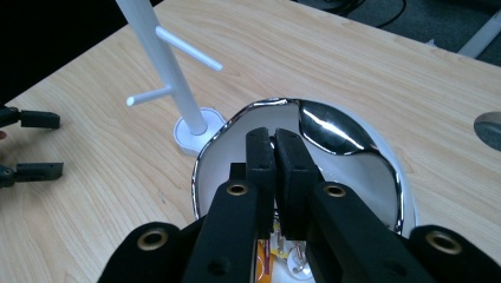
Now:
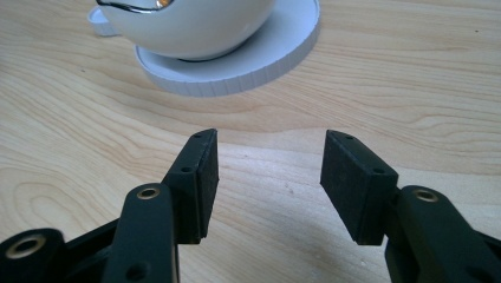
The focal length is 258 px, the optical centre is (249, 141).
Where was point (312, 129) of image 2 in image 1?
out of view
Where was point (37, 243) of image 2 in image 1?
on the gripper
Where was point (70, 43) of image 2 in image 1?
[153, 149]
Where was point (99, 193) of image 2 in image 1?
out of view
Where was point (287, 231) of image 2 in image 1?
out of view
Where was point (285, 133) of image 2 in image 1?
out of view
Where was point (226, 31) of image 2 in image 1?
out of view
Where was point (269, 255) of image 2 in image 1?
out of view
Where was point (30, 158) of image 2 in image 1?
out of view
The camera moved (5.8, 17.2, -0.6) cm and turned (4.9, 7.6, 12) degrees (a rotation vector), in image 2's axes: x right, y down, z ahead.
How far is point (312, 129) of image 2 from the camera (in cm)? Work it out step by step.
Match in image 1: out of view, so can't triangulate
Depth ≈ 16.3 cm
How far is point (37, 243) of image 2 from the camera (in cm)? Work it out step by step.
Match in image 1: it moves with the camera, so can't triangulate
Depth ≈ 5.4 cm
